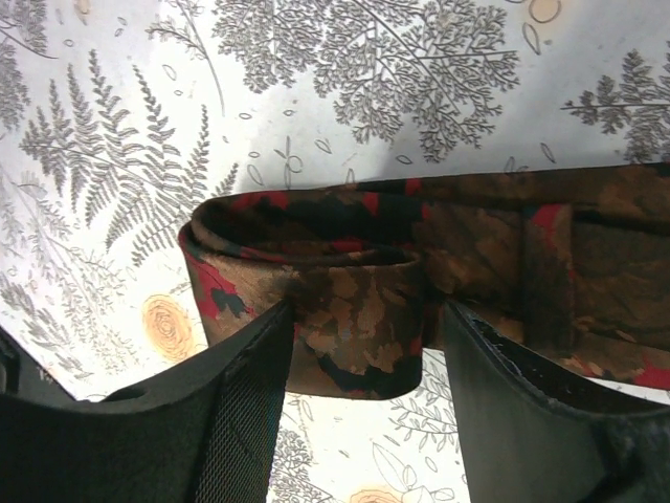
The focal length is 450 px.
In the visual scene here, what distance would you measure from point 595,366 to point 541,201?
53 millimetres

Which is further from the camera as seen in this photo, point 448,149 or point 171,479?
point 448,149

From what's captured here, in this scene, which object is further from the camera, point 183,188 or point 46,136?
point 46,136

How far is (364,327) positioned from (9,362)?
12.56 inches

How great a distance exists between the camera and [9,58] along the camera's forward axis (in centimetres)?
25.4

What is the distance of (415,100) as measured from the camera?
150mm

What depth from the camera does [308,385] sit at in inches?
6.04

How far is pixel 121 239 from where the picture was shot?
0.248m

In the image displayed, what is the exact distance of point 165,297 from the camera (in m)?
0.242

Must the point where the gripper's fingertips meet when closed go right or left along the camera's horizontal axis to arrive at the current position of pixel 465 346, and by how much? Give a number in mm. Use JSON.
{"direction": "right", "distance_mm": 22}

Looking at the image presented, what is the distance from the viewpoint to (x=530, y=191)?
0.423 ft

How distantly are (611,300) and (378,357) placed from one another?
70 mm

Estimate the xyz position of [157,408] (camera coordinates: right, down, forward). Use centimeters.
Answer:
(-2.4, 2.1, 6.3)

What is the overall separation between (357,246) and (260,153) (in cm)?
6.2

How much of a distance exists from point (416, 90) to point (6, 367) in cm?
35.1

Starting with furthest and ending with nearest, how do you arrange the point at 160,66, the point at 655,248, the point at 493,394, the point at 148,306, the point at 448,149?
the point at 148,306, the point at 160,66, the point at 448,149, the point at 655,248, the point at 493,394

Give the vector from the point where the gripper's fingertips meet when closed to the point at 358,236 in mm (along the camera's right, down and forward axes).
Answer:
(-3, -25, 11)

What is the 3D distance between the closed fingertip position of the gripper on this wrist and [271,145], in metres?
0.080

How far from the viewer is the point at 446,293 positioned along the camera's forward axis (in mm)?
147

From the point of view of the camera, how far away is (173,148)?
0.693ft

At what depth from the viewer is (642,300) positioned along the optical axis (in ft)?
0.371

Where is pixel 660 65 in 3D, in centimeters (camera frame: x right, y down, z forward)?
(8.7, -5.0, 11.3)

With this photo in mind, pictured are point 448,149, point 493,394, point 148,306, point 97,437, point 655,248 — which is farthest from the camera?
point 148,306

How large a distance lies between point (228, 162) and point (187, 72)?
0.134ft

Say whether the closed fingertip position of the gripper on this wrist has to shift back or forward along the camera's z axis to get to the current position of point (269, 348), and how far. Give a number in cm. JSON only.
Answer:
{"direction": "back", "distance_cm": 3.3}

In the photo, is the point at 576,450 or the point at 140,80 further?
the point at 140,80

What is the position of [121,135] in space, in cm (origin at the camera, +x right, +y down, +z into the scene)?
(-10.2, -5.6, 22.6)
